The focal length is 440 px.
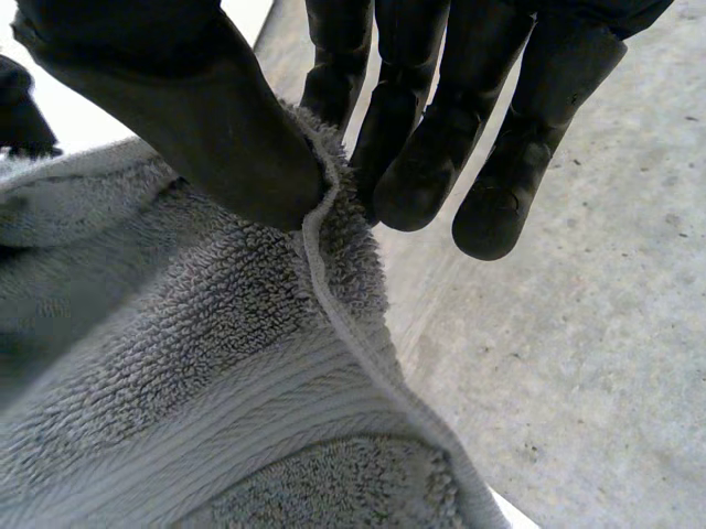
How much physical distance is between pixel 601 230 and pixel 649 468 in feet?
0.918

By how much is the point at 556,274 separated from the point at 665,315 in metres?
0.124

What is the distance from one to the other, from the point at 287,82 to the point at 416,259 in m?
0.443

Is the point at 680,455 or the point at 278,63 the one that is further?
the point at 278,63

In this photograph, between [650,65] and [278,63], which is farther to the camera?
[278,63]

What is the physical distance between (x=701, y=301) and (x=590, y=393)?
160 mm

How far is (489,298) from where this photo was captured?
1.961 ft

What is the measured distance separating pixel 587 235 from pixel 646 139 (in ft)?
0.433

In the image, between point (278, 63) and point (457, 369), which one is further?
point (278, 63)

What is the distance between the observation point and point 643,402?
498 millimetres

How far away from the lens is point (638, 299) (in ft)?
1.675

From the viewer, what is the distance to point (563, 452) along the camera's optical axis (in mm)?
535

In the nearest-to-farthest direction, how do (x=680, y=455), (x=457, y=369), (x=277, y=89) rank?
(x=680, y=455), (x=457, y=369), (x=277, y=89)

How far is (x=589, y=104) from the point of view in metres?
0.557

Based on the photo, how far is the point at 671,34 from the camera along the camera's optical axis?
52.0 centimetres

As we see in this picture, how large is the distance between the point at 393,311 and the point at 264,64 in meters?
0.567

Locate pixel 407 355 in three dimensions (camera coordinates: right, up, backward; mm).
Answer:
(88, -142, -652)

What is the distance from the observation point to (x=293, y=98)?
2.689ft

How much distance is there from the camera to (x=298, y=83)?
2.686ft

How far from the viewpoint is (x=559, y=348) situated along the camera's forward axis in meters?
0.548

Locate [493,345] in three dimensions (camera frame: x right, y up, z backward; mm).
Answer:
(196, -115, -589)

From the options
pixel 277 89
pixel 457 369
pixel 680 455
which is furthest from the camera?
pixel 277 89

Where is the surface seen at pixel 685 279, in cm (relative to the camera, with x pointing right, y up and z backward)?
(38.3, -2.1, -48.9)
